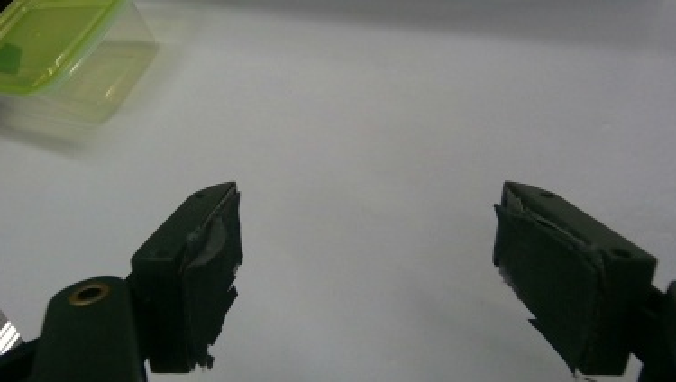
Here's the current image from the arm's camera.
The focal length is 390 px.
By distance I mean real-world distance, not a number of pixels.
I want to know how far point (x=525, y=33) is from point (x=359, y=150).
10.2 cm.
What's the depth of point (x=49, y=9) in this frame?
30.9 cm.
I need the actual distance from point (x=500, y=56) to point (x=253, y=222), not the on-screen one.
14.7 cm.
